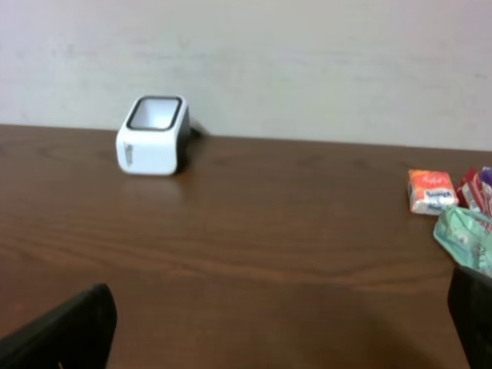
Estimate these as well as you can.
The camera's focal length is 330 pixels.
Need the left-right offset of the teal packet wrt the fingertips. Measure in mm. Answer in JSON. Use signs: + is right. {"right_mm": 207}
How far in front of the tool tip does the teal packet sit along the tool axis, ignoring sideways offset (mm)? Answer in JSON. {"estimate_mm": 208}
